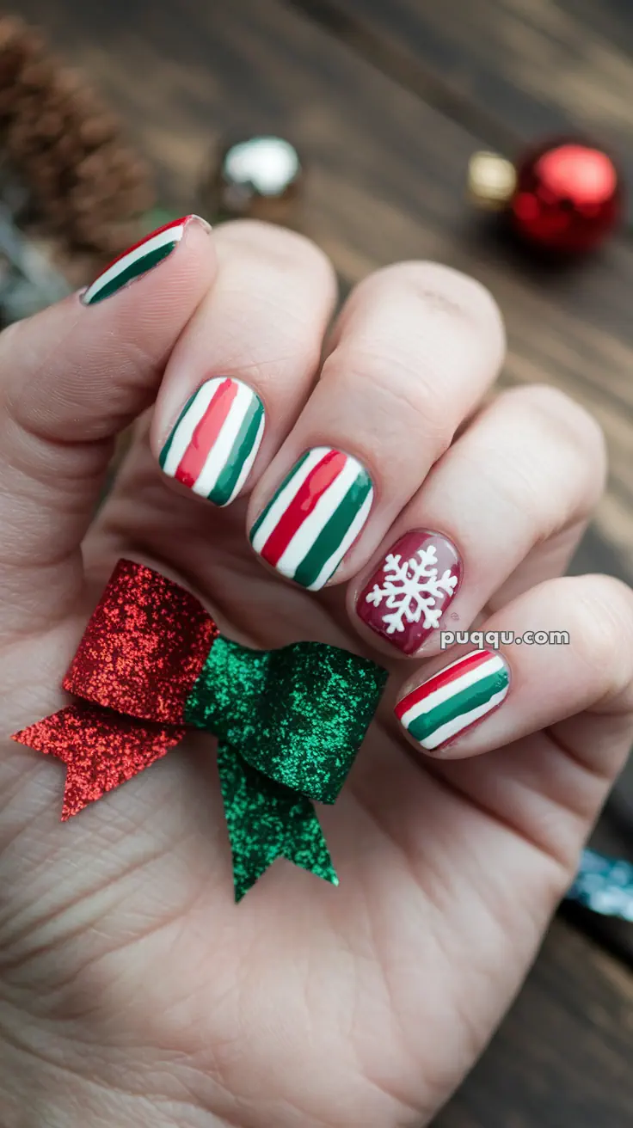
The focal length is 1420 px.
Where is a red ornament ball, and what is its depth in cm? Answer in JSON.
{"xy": [565, 196], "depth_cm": 24.5}
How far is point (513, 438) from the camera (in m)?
0.19
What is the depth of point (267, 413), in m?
0.18
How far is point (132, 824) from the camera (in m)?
0.19
